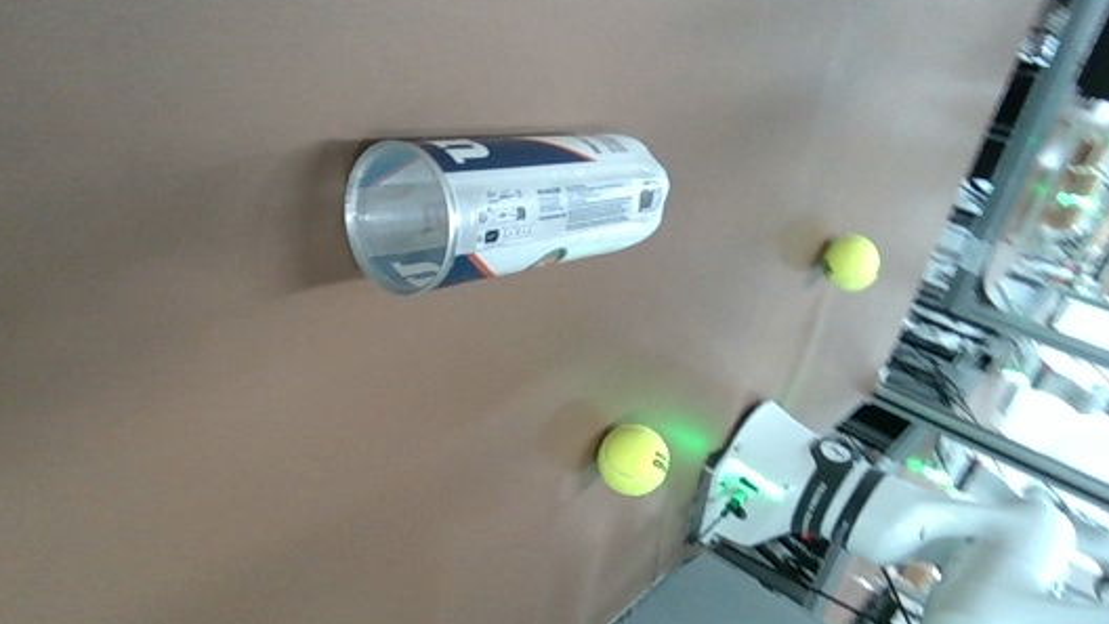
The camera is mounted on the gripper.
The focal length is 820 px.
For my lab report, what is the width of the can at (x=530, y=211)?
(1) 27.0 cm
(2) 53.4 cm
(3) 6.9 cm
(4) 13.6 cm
3
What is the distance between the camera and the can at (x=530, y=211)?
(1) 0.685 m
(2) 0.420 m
2
